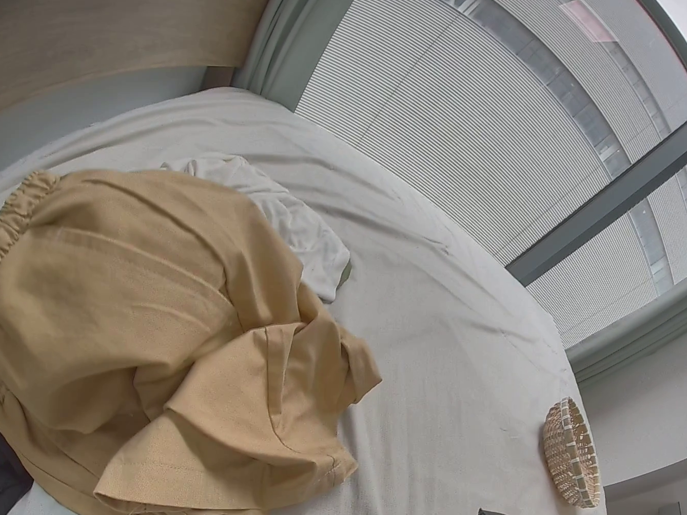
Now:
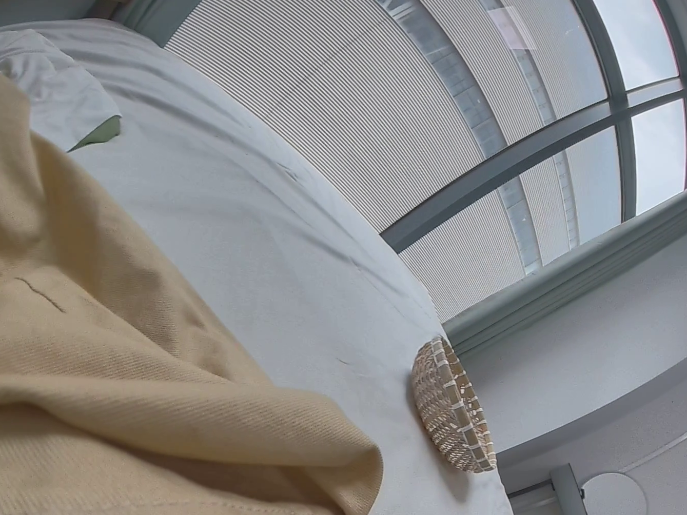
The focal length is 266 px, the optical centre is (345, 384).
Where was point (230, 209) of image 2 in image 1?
[431, 322]
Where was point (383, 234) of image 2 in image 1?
[511, 266]
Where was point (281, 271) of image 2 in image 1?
[466, 368]
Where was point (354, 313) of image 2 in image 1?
[506, 385]
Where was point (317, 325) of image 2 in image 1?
[488, 406]
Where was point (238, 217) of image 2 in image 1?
[437, 328]
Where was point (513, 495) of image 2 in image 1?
out of view
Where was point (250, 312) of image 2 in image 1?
[458, 408]
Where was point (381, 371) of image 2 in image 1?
[523, 430]
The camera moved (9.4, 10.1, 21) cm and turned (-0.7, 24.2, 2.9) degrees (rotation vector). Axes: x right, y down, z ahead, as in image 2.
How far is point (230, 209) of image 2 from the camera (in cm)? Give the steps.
Same point in image 1: (431, 322)
Lens distortion: too large to triangulate
Depth ≈ 28.6 cm
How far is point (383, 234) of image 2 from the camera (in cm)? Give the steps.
Same point in image 1: (511, 266)
Lens distortion: too large to triangulate
Depth ≈ 129.3 cm
